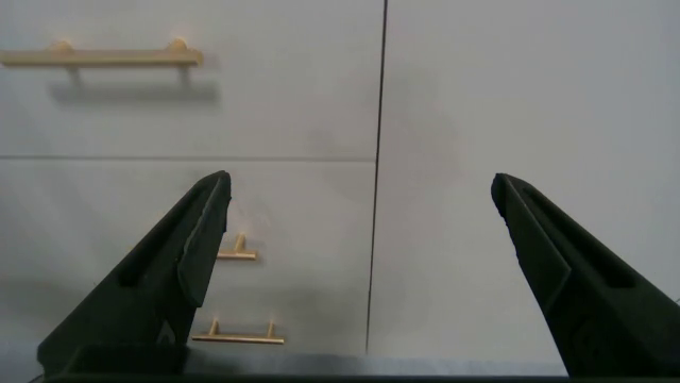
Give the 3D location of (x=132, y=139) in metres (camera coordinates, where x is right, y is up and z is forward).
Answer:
(-0.167, 0.042, 0.281)

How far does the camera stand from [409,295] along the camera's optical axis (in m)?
0.439

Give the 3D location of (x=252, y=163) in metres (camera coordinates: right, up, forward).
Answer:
(-0.073, 0.024, 0.293)

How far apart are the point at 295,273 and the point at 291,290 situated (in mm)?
41

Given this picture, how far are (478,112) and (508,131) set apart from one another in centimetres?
2.9

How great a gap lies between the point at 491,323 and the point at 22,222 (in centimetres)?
58.6

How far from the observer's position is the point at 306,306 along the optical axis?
46.8cm

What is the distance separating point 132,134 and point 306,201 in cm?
15.2

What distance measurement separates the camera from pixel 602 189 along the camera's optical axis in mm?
306

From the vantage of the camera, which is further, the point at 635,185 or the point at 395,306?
the point at 395,306

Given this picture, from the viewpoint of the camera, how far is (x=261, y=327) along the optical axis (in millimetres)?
518

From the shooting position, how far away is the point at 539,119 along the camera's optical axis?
261mm

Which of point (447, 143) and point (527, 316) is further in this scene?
point (527, 316)

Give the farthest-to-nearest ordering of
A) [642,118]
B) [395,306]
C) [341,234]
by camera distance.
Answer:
[395,306] > [341,234] > [642,118]

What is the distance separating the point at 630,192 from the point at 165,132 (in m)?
0.399

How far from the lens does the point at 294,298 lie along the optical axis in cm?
45.2

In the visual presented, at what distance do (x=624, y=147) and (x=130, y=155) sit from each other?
1.308 ft

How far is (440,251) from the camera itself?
37.3cm

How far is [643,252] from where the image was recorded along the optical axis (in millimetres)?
378

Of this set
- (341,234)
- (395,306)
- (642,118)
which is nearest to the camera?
(642,118)

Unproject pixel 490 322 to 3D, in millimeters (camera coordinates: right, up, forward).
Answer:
(214, -186, 496)

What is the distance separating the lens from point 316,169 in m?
0.295

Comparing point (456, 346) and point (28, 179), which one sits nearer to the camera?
point (28, 179)
